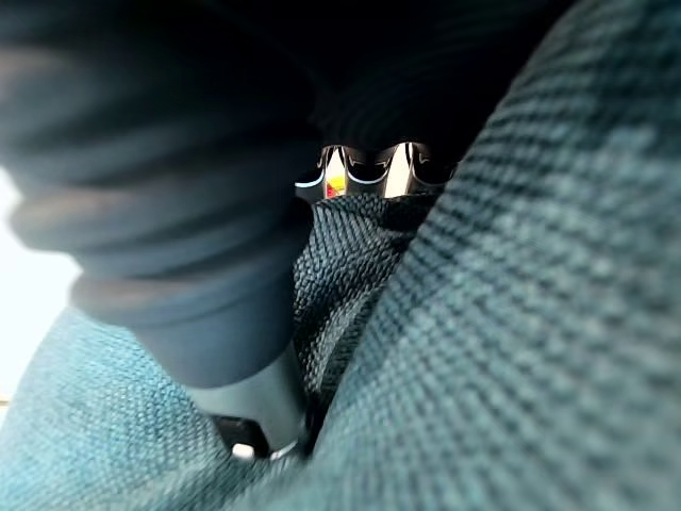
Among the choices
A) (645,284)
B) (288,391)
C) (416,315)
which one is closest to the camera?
(645,284)

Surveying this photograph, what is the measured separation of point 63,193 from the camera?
0.146 ft

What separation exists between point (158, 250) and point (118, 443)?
7.6 centimetres

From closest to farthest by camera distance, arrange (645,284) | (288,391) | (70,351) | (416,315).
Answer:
(645,284), (416,315), (288,391), (70,351)

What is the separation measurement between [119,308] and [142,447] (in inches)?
2.40

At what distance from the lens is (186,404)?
9.9 centimetres

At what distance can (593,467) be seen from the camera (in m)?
0.032

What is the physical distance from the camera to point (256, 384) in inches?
2.98

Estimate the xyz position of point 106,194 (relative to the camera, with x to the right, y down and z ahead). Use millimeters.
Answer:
(-31, -10, 44)

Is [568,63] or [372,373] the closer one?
[568,63]

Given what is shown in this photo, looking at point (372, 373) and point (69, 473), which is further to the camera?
point (69, 473)

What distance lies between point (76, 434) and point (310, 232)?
0.098 metres

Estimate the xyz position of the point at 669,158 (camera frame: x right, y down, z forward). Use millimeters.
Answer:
(35, -12, 33)

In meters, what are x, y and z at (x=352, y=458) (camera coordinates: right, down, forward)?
(0.004, 0.037, 0.063)

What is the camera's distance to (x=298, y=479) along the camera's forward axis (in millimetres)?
80

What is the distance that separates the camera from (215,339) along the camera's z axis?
63 mm

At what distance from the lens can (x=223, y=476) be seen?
86 mm

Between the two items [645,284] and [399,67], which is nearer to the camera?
[645,284]

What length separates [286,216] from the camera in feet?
0.200

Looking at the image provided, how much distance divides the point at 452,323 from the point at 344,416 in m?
0.036

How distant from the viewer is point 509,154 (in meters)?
0.049

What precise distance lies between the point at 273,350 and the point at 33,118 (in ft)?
0.183

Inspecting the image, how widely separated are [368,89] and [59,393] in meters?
0.133
